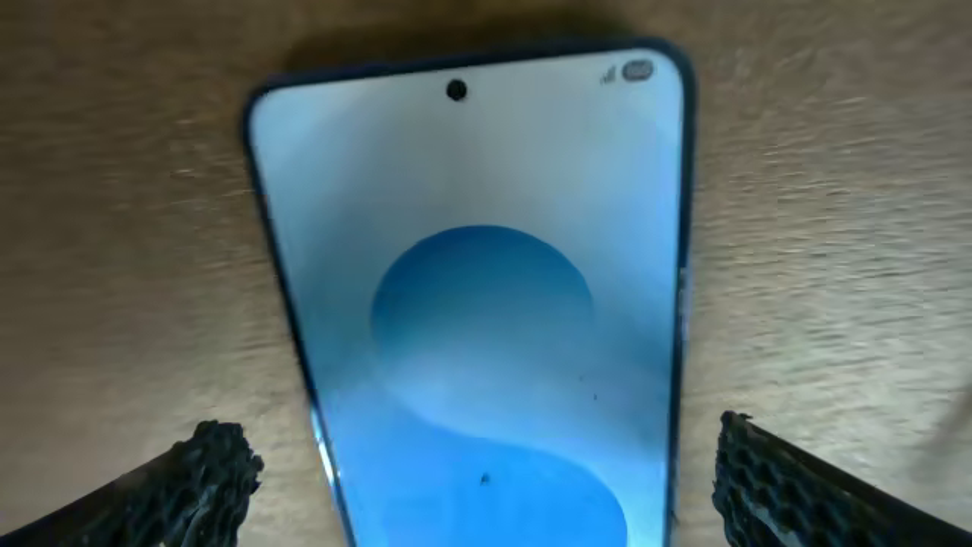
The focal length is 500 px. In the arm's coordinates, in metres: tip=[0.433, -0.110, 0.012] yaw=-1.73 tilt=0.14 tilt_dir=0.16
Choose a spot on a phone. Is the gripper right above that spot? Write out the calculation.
Phone: pixel (477, 304)
Spot straight below the gripper: (484, 424)
Offset right in the picture ~ -0.001 m
Offset up in the picture ~ 0.027 m
Picture right, in the arm's axes = (cos(yaw), sin(yaw)) = (cos(-1.73), sin(-1.73)) = (-0.159, -0.987)
Picture up, in the arm's axes = (-sin(yaw), cos(yaw)) = (0.987, -0.159)
Move = offset right * picture right + offset up * picture up = -0.001 * (-0.159, -0.987) + 0.027 * (0.987, -0.159) = (0.027, -0.003) m
Goal = tip + move = (0.433, -0.110) + (0.027, -0.003) = (0.460, -0.113) m
Distance to move = sqrt(0.027**2 + (-0.003)**2) = 0.027 m
Lined up (within 0.02 m)? 0.027 >= 0.02, so no
